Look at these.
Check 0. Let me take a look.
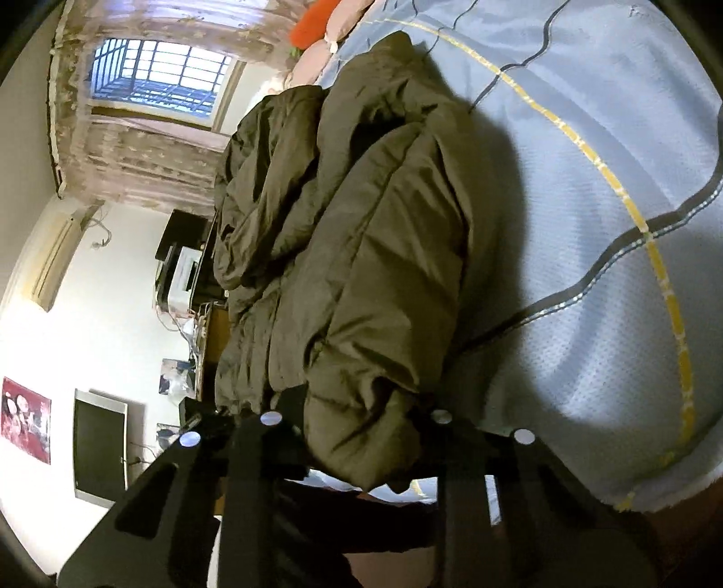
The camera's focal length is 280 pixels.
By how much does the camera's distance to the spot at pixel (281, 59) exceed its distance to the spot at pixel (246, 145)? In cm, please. 75.9
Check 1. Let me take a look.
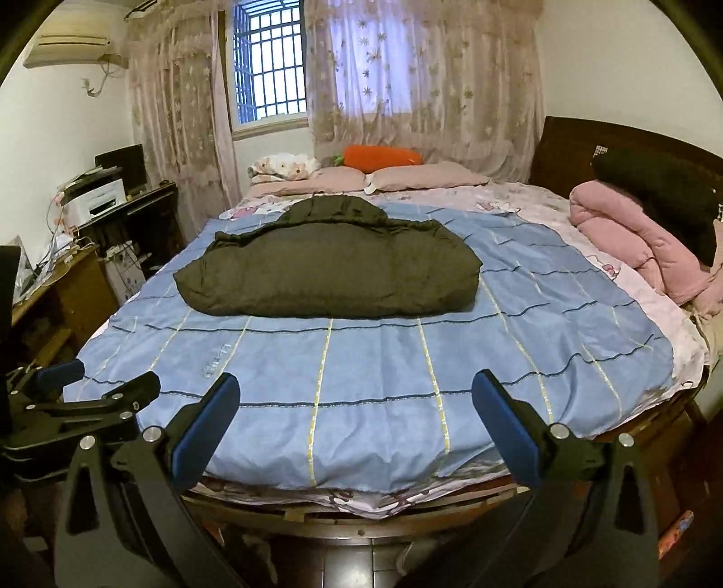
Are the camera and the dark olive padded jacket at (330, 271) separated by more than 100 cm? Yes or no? no
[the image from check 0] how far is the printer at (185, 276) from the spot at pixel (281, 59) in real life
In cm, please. 146.0
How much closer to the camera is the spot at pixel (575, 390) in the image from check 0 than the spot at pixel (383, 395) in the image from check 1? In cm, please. 25.2
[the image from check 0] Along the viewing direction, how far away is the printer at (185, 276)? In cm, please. 156.2
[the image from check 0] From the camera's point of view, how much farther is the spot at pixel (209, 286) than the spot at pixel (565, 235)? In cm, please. 162.3
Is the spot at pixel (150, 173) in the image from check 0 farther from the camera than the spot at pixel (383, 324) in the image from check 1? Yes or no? yes
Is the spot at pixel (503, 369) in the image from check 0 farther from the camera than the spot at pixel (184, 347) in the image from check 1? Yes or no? no
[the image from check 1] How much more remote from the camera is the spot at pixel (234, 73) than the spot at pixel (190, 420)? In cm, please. 131.0
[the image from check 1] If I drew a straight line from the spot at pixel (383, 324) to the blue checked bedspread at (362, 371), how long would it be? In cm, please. 11.5
